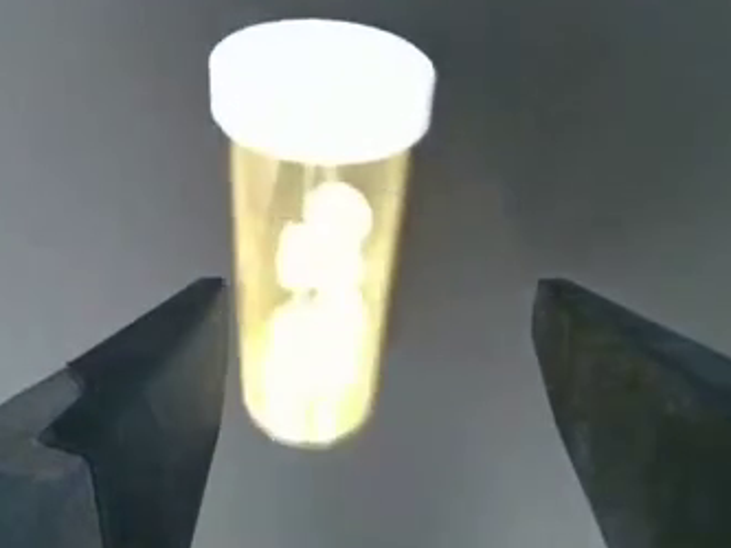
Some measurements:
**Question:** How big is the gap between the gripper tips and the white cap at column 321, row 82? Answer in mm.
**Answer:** Around 39 millimeters

